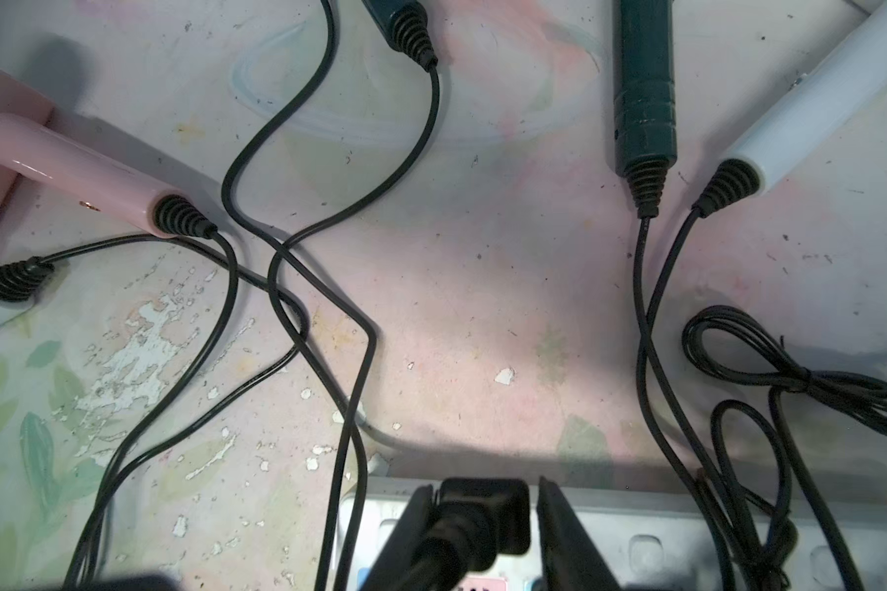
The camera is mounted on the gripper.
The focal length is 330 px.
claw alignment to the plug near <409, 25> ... left by 0.046m, then up by 0.143m
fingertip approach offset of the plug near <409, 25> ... 0.208m
